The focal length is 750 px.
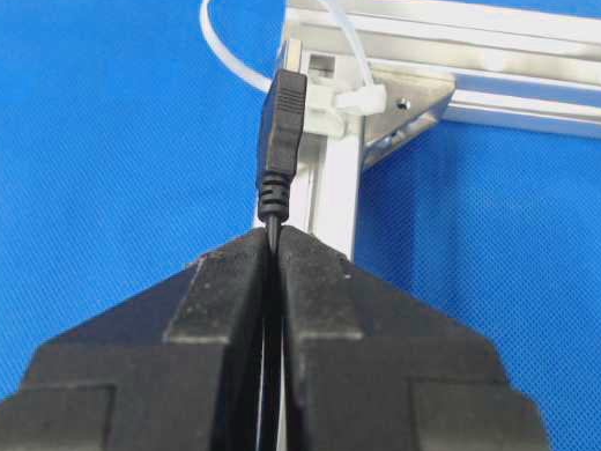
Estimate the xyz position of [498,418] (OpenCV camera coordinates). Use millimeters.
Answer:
(19, 18, 73)

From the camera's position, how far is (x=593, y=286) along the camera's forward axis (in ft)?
0.809

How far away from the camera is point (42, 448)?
6.6cm

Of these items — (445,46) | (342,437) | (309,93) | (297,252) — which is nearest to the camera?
(342,437)

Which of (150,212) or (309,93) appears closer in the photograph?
(309,93)

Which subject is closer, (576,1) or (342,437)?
(342,437)

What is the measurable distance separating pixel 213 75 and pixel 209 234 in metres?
0.064

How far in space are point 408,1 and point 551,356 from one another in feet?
0.408

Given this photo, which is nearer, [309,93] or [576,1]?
[309,93]

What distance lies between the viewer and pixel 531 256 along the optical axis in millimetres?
250

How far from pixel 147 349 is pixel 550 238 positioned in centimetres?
20.0

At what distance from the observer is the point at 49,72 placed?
268mm

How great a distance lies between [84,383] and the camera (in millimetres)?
74

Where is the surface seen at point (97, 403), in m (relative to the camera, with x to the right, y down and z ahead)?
(-0.019, 0.017, 0.071)

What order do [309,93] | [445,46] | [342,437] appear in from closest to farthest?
[342,437] < [309,93] < [445,46]

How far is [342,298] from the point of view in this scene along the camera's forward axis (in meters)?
0.103

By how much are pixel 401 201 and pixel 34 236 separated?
0.398 ft

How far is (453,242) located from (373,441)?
0.609ft

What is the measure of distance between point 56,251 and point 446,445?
19.2 centimetres

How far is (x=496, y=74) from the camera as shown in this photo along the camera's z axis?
0.243 meters

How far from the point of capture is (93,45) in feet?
0.899

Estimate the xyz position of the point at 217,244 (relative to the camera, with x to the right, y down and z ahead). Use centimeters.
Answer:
(-2.7, 0.6, 24.3)

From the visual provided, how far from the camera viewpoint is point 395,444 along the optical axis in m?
0.069
